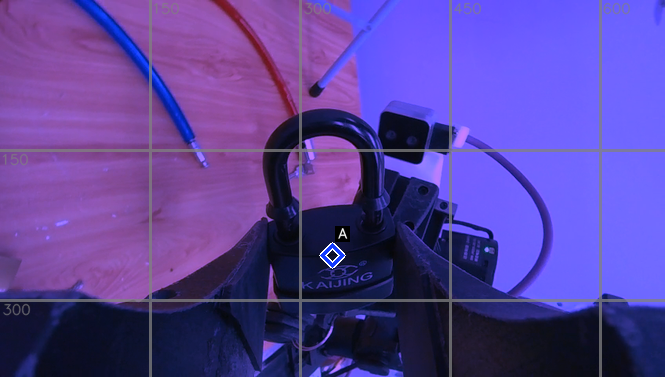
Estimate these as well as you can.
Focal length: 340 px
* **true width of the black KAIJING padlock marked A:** 4.5 cm
